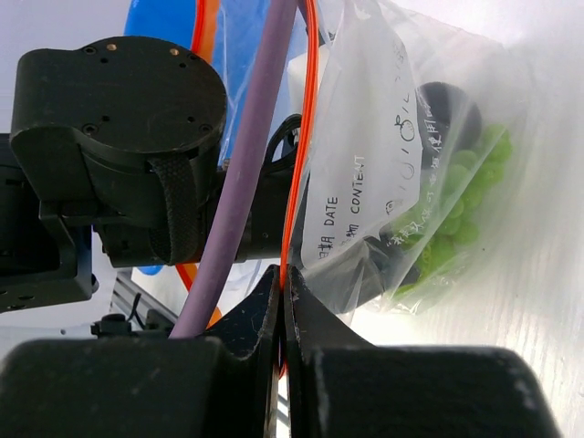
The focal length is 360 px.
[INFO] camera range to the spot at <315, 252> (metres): 0.16
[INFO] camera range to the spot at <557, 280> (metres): 0.23
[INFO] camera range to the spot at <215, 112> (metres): 0.13
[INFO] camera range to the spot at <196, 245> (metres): 0.18
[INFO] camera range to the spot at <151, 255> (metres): 0.18
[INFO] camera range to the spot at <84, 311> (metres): 0.77
